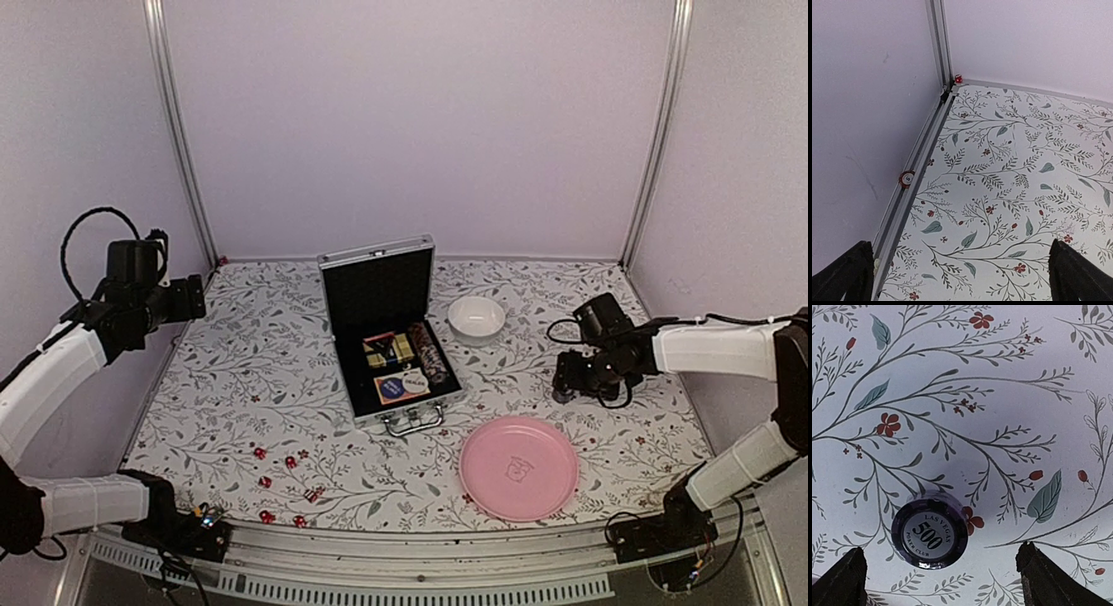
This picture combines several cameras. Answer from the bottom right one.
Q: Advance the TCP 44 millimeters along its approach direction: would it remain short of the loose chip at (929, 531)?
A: no
